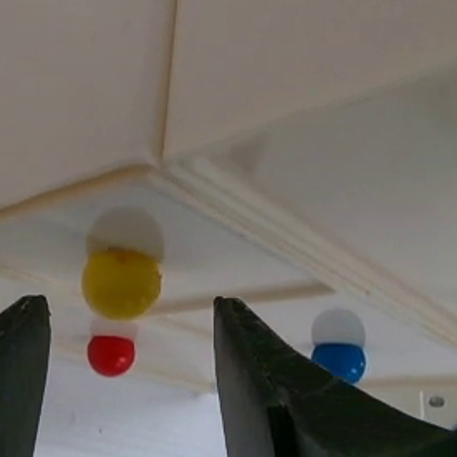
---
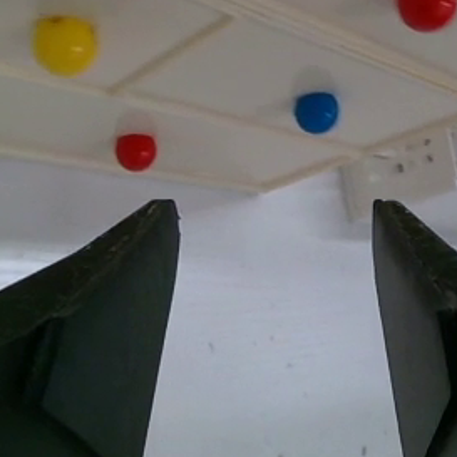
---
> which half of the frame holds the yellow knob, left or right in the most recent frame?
left
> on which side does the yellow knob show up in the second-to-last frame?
left
